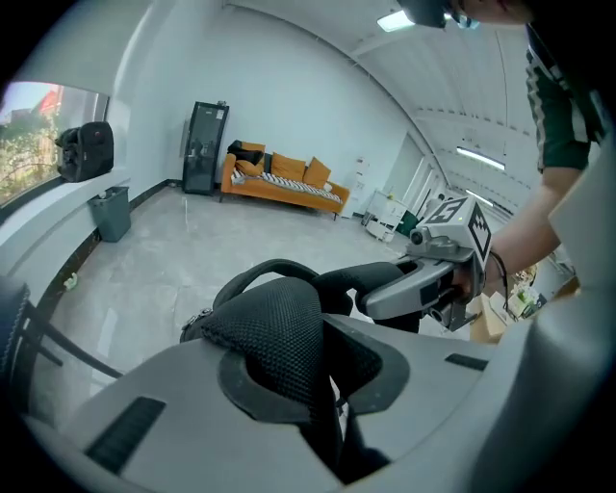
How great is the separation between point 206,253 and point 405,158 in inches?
208.42

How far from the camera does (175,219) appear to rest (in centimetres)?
104.1

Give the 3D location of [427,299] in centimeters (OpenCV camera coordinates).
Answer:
(11.7, 5.7, 11.4)

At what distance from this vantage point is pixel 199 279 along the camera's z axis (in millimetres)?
677

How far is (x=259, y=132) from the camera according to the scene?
1904 mm

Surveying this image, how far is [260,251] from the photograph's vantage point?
1094 millimetres

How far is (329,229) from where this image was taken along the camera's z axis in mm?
2116

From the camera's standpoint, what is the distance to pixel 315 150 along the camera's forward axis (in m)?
2.440

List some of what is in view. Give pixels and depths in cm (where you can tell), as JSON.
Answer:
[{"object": "black cabinet", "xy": [204, 146], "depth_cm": 137.8}, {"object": "carry handle", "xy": [265, 269]}, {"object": "orange sofa", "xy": [284, 177]}, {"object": "grey bin", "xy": [114, 212]}, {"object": "black mesh shoulder strap", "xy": [280, 331]}]

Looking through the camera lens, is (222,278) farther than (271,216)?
No

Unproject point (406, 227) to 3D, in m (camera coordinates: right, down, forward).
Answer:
(3.091, -0.461, 4.090)

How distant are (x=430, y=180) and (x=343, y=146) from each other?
16.696 feet

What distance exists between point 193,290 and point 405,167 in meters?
5.543

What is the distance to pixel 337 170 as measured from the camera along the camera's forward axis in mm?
2860

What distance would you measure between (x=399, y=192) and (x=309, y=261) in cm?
477.2

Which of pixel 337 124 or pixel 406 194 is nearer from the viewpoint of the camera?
pixel 337 124

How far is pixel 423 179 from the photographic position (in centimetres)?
471.0
